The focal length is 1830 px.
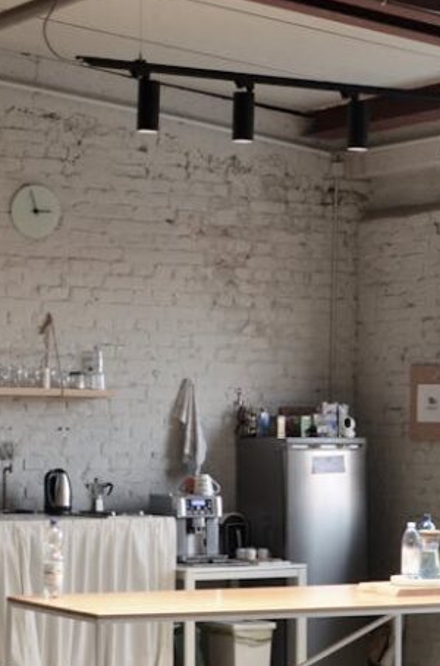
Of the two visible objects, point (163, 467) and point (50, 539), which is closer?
point (50, 539)

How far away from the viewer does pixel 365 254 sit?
11550 mm

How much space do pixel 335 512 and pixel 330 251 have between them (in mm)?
1755

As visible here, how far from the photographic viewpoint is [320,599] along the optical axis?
26.9 ft

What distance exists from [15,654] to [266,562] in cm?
166

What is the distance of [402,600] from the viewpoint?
8.23m

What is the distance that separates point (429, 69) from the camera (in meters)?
10.4

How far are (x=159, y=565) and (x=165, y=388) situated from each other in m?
1.25

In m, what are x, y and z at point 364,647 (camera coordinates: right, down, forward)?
(0.85, 1.86, 10.87)

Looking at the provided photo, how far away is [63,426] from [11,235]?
1.13m

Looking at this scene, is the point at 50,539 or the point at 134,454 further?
the point at 134,454

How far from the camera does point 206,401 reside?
36.1 ft

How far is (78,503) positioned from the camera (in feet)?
34.2

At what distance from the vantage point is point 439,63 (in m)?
10.2

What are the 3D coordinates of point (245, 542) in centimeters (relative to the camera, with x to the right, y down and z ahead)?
(15, 124, 1086)

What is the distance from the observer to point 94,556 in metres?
9.84

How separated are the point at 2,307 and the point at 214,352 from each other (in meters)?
1.46

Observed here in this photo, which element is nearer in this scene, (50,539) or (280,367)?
(50,539)

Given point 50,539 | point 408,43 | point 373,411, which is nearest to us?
point 50,539

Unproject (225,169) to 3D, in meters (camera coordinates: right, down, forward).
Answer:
(0.03, -1.00, 11.15)

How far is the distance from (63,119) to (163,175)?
2.42 ft

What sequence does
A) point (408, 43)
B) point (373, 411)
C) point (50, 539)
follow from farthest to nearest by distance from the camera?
point (373, 411)
point (408, 43)
point (50, 539)

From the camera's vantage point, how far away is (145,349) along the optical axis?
10.8m
